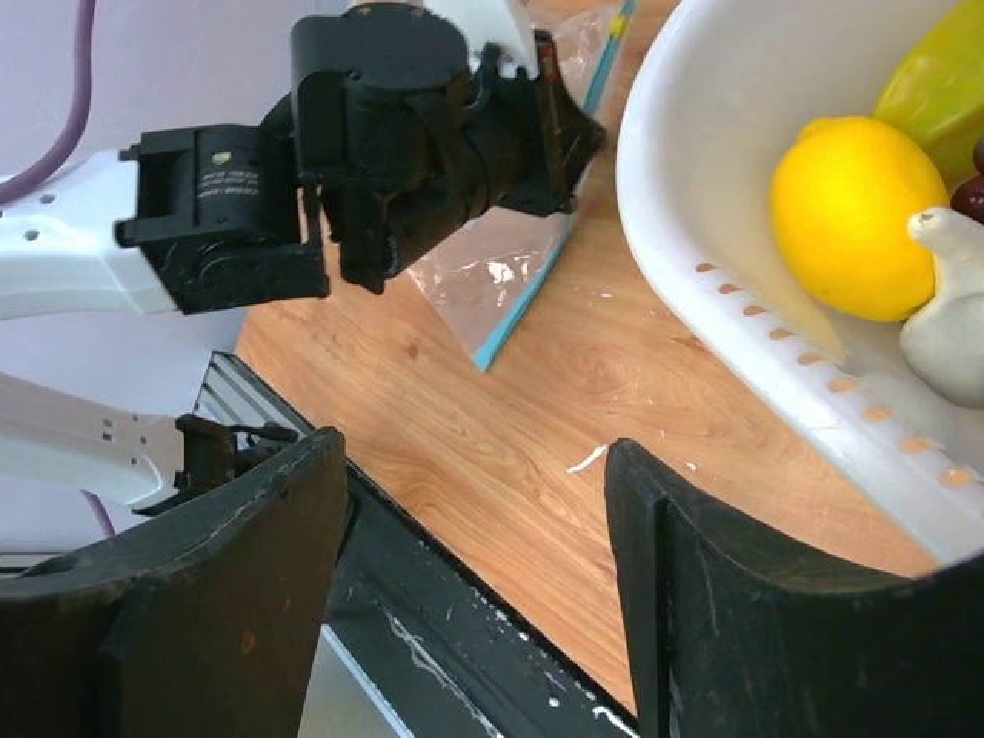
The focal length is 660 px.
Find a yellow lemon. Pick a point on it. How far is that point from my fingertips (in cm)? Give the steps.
Where the fingertips would meet: pixel (474, 445), depth ~ 14.9 cm
Yellow lemon: pixel (858, 177), depth ~ 24.7 cm
Ahead = object depth - fingertip depth = 24.7 - 14.9 = 9.8 cm
Right of the fingertips ~ 14.1 cm
Down from the fingertips ~ -8.9 cm
Distance = sqrt(ahead**2 + right**2 + down**2) = sqrt(9.8**2 + 14.1**2 + (-8.9)**2) = 19.3 cm
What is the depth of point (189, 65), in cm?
72.3
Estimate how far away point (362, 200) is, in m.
0.290
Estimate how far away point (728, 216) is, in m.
0.266
